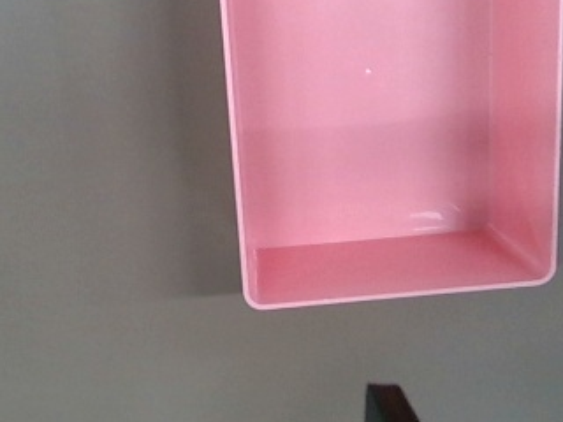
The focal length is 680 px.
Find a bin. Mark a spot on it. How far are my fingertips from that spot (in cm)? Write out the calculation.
Where the fingertips would meet: at (170, 396), depth ~ 16.4 cm
Bin: at (528, 60), depth ~ 52.2 cm
Forward = object depth - fingertip depth = 52.2 - 16.4 = 35.8 cm
Right of the fingertips ~ 25.2 cm
Down from the fingertips ~ -12.8 cm
Distance = sqrt(forward**2 + right**2 + down**2) = sqrt(35.8**2 + 25.2**2 + (-12.8)**2) = 45.6 cm
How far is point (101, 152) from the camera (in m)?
0.59
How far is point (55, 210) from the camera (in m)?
0.60
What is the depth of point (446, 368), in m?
0.65
